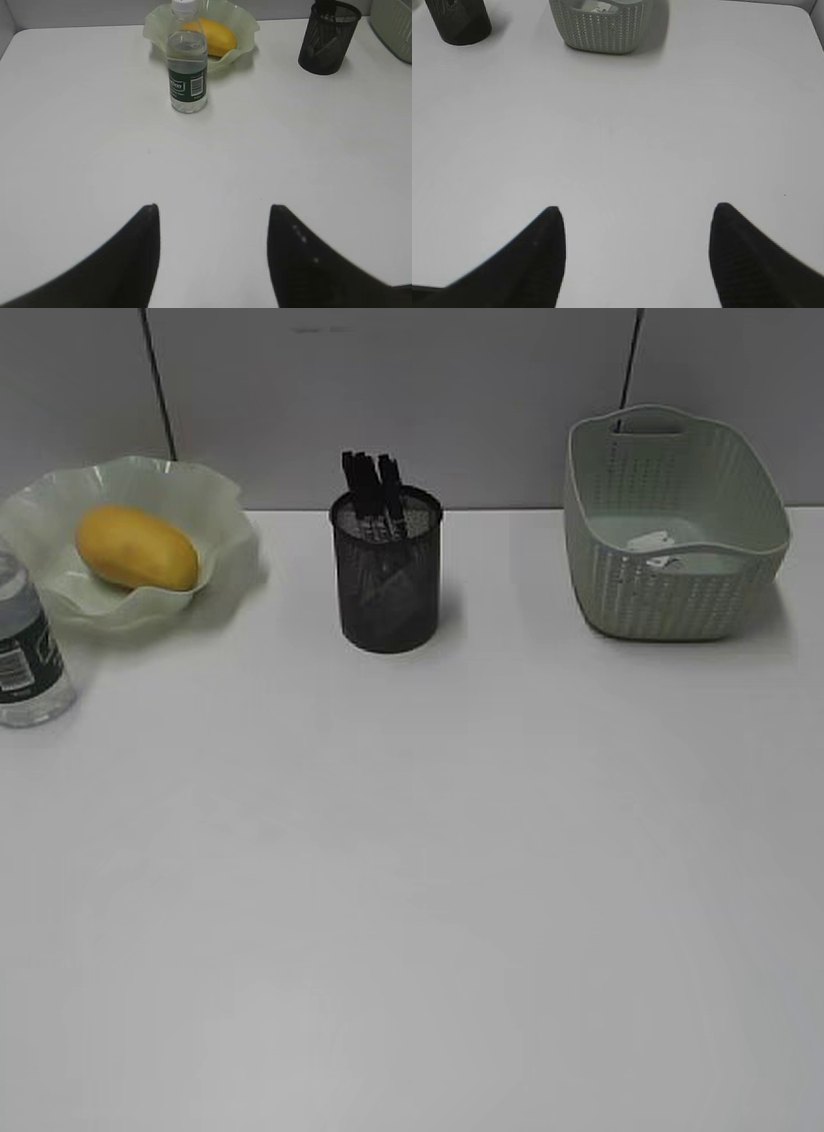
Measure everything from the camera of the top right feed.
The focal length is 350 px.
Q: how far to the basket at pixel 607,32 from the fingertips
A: 44 cm
